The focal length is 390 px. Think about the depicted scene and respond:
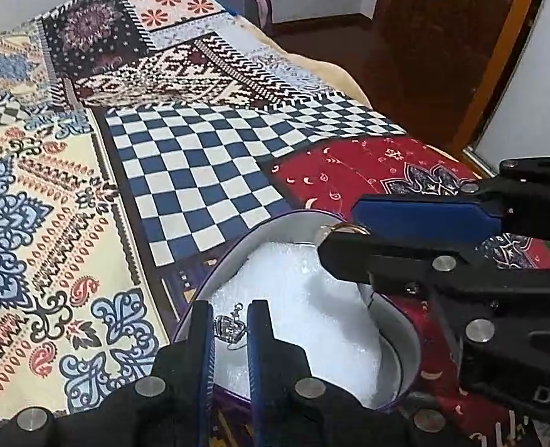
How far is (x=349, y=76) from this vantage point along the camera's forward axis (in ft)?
1.544

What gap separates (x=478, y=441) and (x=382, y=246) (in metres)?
0.112

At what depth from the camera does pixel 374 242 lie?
4.79 inches

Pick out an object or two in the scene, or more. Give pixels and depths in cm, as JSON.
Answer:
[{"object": "silver crown charm", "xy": [229, 328], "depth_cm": 15.9}, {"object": "white-lined jewelry box", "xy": [404, 365], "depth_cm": 14.5}]

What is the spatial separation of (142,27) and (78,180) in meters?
0.375

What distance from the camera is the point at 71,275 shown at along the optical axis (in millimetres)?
174

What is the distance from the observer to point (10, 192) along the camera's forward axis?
0.616 ft

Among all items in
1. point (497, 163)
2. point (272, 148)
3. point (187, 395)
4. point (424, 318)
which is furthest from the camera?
point (497, 163)

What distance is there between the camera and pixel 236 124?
27.5 centimetres

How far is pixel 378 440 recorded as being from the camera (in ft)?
0.220

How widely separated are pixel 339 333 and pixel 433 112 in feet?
5.142

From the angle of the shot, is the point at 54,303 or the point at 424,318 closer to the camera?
the point at 54,303

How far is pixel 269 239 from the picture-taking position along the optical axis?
185 mm

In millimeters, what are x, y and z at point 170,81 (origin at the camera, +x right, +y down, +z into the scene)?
(-118, -164, 412)

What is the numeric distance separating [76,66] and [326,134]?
0.373m

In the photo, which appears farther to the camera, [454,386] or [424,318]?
[424,318]

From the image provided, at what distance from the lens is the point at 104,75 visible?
430 millimetres

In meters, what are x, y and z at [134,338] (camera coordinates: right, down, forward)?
(-0.065, 0.055, 0.167)
